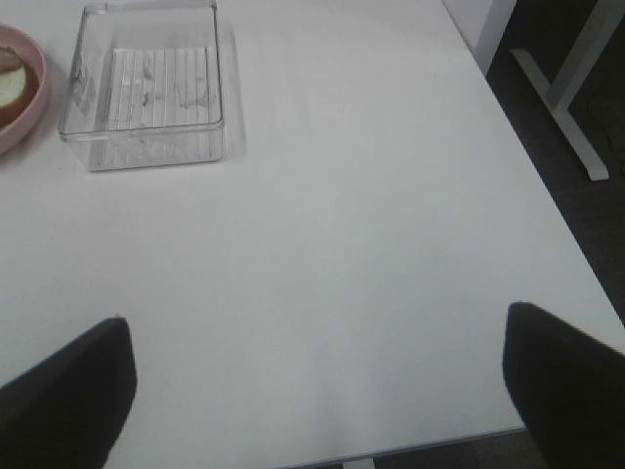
Give an estimate of the distance between the white table leg at pixel (562, 97) and the surface at (598, 261).
496 mm.
Give an estimate of the distance between the surface at (298, 120) and the surface at (463, 161).
163 mm.
Give an estimate of the distance between the surface at (436, 99) and the surface at (289, 201).
201 mm.
Give an estimate of the distance between the surface at (517, 225) and the surface at (552, 190).
1028 mm.
farther from camera: the surface at (289, 201) or the white table leg at pixel (562, 97)?
The white table leg at pixel (562, 97).
Camera distance of the surface at (463, 161)?
460 mm.
How far off is the surface at (552, 190) from whoever took this picture?
1330 mm.
